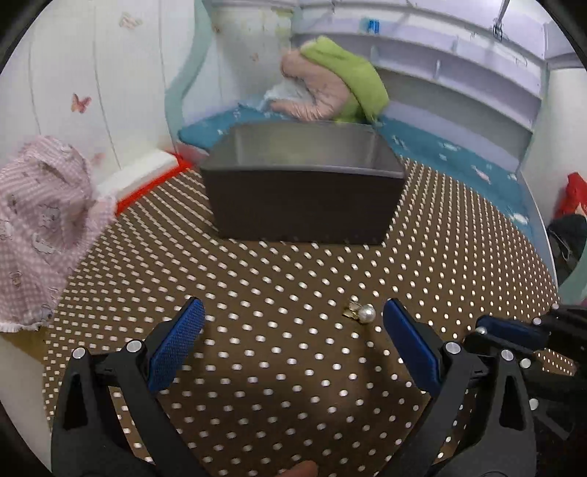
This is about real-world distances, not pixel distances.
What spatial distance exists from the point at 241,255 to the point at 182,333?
0.094 meters

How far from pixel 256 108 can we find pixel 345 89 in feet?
2.145

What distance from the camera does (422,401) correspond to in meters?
0.091

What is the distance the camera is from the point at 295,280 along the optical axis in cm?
15.7

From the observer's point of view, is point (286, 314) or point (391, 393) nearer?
point (391, 393)

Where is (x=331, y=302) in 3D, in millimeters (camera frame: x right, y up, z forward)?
(25, -44, 146)

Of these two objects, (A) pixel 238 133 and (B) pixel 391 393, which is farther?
(A) pixel 238 133

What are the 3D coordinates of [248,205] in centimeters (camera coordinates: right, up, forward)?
(-3.2, 2.2, 15.6)

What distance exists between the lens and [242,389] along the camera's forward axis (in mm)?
104

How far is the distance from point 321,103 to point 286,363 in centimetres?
125.6

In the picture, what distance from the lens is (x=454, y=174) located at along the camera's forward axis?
0.836 m

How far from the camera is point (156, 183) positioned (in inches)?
37.04

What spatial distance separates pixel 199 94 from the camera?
44.94 inches

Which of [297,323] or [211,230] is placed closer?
[297,323]

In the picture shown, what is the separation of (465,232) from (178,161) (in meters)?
1.226

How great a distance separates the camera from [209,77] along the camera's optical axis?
44.18 inches

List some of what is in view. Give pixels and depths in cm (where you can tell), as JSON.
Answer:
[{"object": "pearl earring", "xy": [361, 313], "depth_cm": 13.1}, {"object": "pink checked garment", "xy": [40, 228]}, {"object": "brown polka-dot table", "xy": [257, 279], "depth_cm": 15.8}, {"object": "dark open tin box", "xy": [305, 187], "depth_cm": 14.3}]

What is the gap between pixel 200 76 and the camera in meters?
1.070
